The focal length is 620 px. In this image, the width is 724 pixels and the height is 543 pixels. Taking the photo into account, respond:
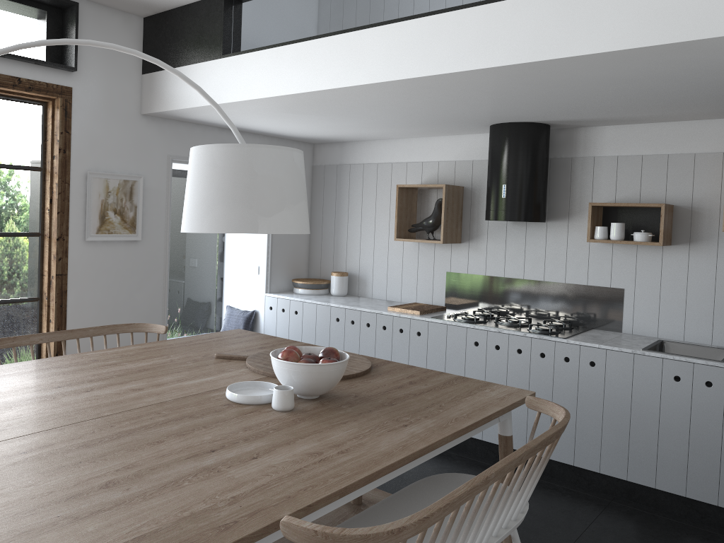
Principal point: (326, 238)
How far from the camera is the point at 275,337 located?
361 cm

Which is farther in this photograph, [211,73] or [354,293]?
[354,293]

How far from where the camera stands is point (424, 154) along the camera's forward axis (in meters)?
5.21

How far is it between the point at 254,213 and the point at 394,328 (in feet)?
9.58

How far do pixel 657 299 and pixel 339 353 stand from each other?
8.58 ft

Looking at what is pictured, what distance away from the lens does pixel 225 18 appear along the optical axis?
396 cm

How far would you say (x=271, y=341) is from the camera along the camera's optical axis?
3.51 meters

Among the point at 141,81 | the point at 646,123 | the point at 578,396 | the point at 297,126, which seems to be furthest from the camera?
the point at 297,126

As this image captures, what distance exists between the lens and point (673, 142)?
4.02m

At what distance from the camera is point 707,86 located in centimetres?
300

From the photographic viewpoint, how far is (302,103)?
3.85 metres

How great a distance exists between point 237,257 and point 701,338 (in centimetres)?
375

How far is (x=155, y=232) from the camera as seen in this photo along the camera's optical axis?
15.4 feet

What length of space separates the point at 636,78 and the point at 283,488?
2437 mm

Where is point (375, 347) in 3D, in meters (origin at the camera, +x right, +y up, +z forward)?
(0.39, -0.84, 4.82)

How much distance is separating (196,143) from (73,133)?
1.02m

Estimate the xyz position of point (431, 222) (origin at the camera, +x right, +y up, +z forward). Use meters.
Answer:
(0.83, 0.12, 4.92)

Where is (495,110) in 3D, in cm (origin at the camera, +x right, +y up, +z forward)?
(104, 79, 385)

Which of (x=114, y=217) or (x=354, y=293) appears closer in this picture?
(x=114, y=217)

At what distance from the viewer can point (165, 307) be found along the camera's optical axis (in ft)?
15.7

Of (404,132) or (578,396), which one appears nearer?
(578,396)

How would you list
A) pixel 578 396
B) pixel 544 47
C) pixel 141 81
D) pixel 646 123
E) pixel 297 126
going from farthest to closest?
pixel 297 126, pixel 141 81, pixel 646 123, pixel 578 396, pixel 544 47

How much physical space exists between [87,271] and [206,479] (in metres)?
2.96
